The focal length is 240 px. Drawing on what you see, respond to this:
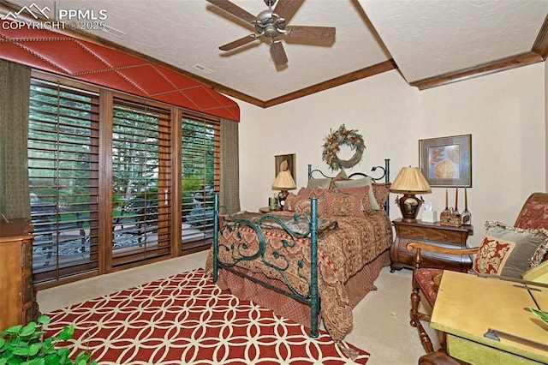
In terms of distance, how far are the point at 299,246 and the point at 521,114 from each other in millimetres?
3143

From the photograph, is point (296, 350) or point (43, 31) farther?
point (43, 31)

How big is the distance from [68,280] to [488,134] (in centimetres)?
557

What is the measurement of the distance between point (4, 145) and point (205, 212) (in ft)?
8.62

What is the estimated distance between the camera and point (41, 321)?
0.96 meters

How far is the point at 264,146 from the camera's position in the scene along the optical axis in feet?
18.5

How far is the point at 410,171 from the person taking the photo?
10.5 feet

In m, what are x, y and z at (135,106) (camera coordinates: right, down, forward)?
(-2.08, -1.14, 3.58)

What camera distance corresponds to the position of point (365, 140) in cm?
406

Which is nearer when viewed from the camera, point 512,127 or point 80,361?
point 80,361

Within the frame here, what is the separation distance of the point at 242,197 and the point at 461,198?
148 inches

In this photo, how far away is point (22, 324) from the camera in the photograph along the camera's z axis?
1.58 metres

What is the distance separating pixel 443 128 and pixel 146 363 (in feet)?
13.8

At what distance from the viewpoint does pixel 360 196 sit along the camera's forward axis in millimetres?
3367

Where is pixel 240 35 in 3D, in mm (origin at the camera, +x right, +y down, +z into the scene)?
(-442, -1917, 3102)

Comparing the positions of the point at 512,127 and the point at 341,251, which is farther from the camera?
the point at 512,127

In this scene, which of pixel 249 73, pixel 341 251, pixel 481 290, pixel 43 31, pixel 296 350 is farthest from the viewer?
pixel 249 73

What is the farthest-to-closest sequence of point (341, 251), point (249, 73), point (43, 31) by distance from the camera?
point (249, 73) > point (43, 31) > point (341, 251)

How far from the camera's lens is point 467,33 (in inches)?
92.7

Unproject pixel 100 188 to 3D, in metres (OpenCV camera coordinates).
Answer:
(-2.31, 0.09, 3.17)

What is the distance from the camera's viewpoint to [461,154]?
3213 mm

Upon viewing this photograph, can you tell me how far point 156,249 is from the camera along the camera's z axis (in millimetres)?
3744

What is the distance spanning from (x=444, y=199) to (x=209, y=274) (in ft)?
11.1
